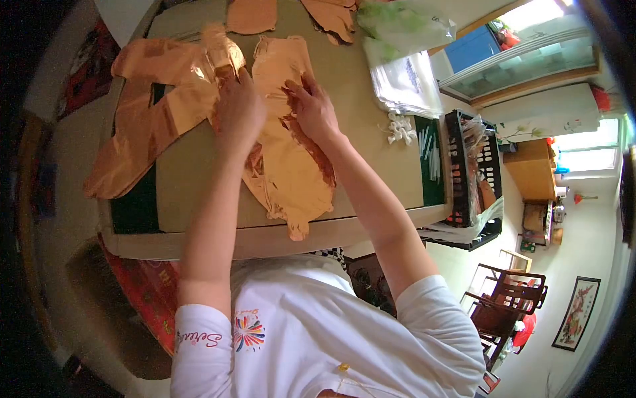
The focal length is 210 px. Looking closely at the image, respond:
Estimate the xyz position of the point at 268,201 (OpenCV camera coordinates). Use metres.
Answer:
(-0.088, 0.004, 0.356)

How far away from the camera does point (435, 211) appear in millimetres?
510

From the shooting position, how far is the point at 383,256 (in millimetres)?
307

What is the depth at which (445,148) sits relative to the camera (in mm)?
512

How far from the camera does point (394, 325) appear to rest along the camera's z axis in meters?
0.218

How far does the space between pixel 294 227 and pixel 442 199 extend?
419 mm

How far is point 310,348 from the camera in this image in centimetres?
21.2

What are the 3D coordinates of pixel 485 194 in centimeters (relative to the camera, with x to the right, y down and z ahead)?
(68.6, -1.6, 63.4)

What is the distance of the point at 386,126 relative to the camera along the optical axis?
45.5 centimetres

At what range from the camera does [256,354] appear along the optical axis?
0.586ft

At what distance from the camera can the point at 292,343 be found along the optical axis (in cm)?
21.6

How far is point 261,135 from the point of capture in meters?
0.348

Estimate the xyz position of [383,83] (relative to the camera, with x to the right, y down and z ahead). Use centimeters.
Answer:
(15.4, -27.7, 41.6)
